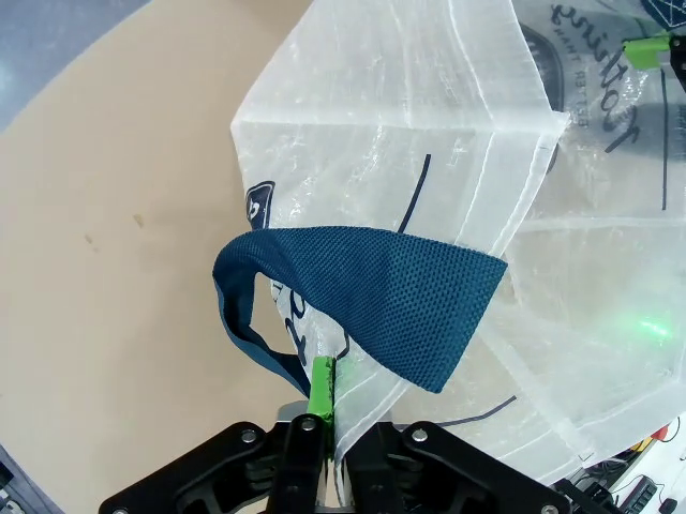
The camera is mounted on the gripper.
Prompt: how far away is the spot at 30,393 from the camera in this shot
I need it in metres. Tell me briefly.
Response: Along the camera's viewing axis, the spot at 30,393 is 0.326m out.

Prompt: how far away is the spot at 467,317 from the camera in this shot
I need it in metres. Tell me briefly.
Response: Along the camera's viewing axis, the spot at 467,317 is 0.107m out.

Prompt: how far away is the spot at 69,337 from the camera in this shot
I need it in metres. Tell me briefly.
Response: Along the camera's viewing axis, the spot at 69,337 is 0.330m out.

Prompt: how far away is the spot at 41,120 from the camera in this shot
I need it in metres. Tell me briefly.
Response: Along the camera's viewing axis, the spot at 41,120 is 0.288m out.

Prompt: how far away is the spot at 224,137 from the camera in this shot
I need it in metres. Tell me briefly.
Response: Along the camera's viewing axis, the spot at 224,137 is 0.334m out.

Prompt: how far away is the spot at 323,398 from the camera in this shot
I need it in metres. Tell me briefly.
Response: Along the camera's viewing axis, the spot at 323,398 is 0.118m out.

